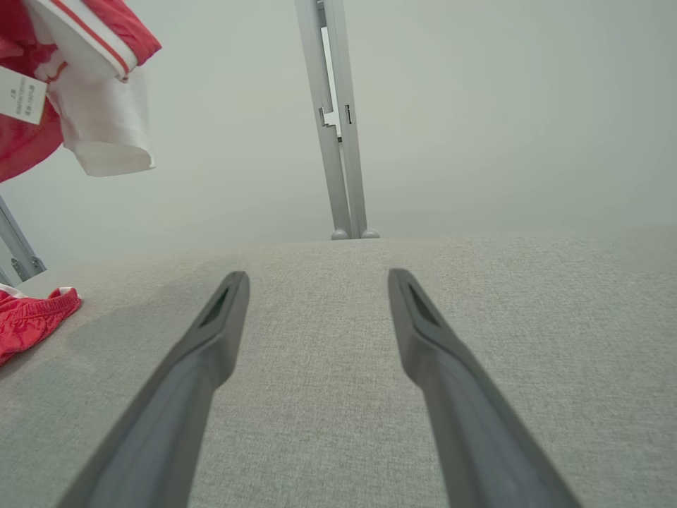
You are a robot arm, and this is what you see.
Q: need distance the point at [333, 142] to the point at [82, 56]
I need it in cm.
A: 53.6
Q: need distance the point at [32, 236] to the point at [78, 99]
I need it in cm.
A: 104.9
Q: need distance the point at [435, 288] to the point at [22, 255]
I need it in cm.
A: 124.4
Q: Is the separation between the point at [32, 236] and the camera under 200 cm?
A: yes
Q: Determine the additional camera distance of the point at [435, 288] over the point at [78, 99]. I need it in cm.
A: 11.0
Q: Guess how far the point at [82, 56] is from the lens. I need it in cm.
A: 19.0
